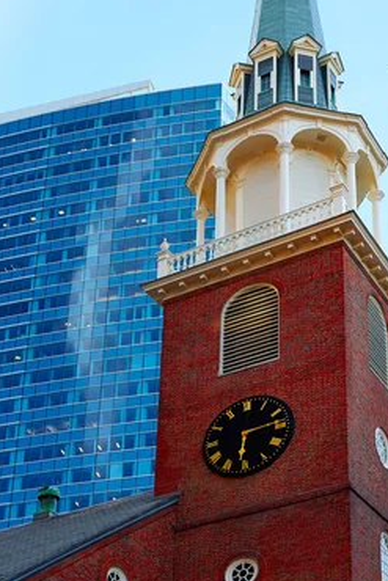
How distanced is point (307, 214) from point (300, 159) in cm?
385

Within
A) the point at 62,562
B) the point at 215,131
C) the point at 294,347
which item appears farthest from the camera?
the point at 215,131

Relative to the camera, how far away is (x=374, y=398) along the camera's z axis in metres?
31.6

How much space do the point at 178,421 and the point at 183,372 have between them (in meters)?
1.38

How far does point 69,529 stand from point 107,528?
2.11m

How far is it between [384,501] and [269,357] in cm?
444

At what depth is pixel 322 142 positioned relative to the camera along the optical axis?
3708cm

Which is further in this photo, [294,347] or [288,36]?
[288,36]

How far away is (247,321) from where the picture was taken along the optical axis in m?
33.1

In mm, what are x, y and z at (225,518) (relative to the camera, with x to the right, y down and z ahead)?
(730, 5302, 30219)

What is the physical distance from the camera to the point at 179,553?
30471mm

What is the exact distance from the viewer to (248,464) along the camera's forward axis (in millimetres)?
30597

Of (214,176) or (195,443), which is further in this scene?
(214,176)

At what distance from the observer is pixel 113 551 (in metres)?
28.5

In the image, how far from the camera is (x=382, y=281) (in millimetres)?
33904

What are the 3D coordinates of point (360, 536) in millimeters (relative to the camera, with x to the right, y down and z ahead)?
(3643, 5373, 28477)

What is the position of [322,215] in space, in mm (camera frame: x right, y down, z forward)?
(3341, -1935, 33474)

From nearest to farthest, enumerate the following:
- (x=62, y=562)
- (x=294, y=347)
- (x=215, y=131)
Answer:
(x=62, y=562)
(x=294, y=347)
(x=215, y=131)

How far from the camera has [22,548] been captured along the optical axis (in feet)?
97.3

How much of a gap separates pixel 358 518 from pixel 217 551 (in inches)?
137

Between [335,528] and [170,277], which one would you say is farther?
[170,277]

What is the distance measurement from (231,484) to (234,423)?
160 cm

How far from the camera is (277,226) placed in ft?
111
